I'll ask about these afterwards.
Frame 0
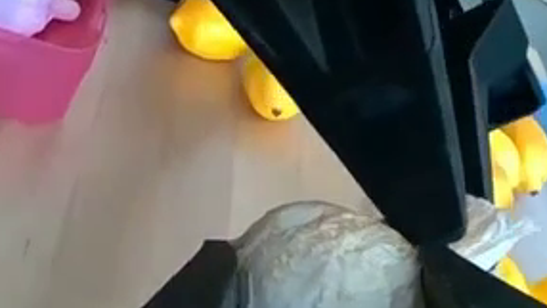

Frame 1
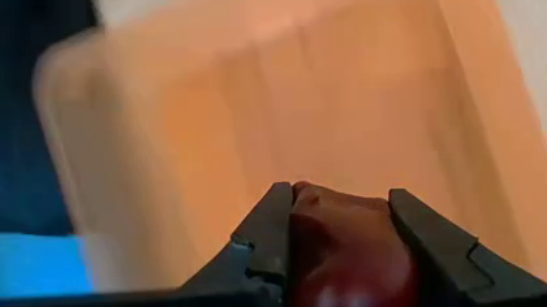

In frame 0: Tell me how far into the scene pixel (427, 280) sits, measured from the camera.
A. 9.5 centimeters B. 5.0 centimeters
A.
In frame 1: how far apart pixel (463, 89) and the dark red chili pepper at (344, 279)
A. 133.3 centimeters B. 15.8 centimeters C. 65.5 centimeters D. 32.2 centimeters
B.
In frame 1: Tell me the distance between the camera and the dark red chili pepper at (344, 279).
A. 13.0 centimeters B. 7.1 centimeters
B.
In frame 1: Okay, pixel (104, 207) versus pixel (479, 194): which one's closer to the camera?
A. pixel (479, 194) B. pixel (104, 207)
A.
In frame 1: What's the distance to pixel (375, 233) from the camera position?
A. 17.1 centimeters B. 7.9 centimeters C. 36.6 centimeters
B.
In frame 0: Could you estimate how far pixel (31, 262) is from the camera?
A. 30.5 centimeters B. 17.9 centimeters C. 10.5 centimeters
A.
